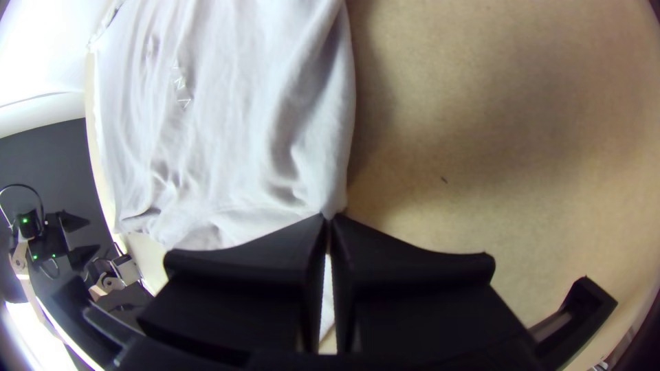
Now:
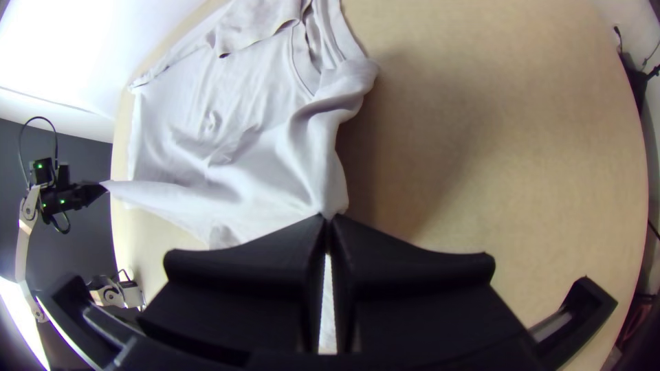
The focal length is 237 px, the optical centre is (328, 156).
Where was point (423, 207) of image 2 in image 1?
[468, 107]
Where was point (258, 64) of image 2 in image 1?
out of view
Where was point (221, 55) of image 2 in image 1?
out of view
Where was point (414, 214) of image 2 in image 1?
[452, 119]
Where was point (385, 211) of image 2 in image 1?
[400, 118]
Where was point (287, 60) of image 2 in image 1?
out of view
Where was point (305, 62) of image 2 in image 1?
out of view
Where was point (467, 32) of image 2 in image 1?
out of view
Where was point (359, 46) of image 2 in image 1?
out of view
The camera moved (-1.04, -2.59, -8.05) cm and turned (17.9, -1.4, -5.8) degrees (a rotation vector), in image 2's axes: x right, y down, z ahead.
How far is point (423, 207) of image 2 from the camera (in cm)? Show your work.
Match in image 1: (468, 107)
Lens distortion: too large to triangulate
Depth: about 16.7 cm
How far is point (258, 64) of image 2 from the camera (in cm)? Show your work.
Match in image 1: out of view, so can't triangulate
Depth: about 26.1 cm
